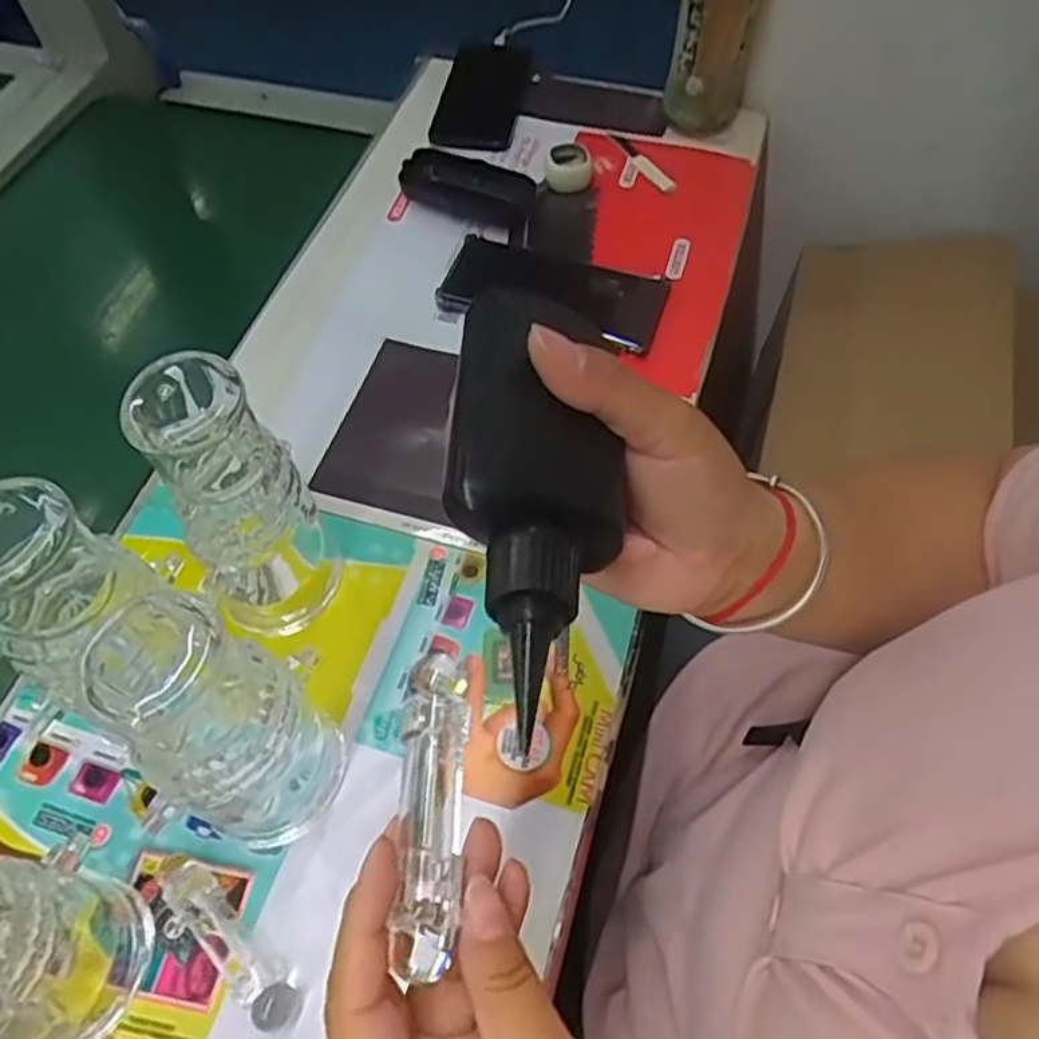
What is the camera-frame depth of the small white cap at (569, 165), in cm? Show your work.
Edge pixels: (569, 143), (569, 194)
Actual size across the view: about 4.3 cm
Size in pixels = 194 - 143 = 51 px
Focal length: about 800 px
Distance = focal length * actual size / size in pixels = 800 * 4.3 / 51 = 67.5 cm
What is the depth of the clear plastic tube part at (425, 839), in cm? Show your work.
Edge pixels: (443, 654), (419, 985)
Actual size across the view: about 10.4 cm
Size in pixels = sqrt((443 - 419)^2 + (985 - 654)^2) = 332 px
Distance = focal length * actual size / size in pixels = 800 * 10.4 / 332 = 25.1 cm
